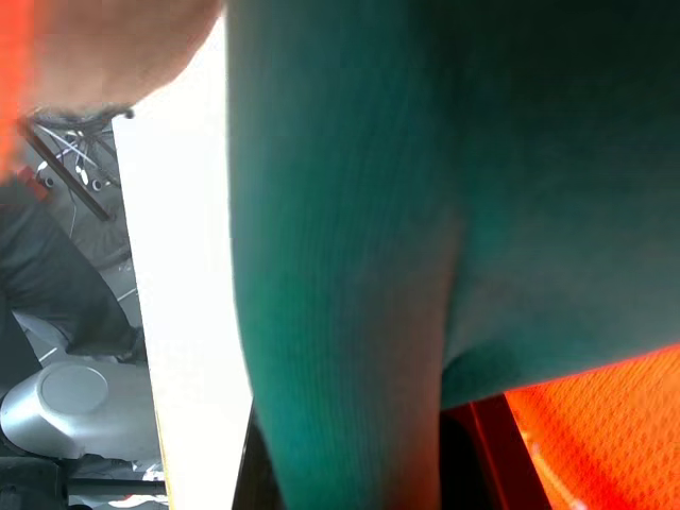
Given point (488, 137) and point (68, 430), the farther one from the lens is point (68, 430).
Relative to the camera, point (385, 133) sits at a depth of 2 inches.
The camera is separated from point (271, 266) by 2 inches.
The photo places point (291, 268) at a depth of 2 inches.
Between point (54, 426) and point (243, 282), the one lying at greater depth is point (54, 426).
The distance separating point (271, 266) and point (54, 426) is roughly 16 inches.
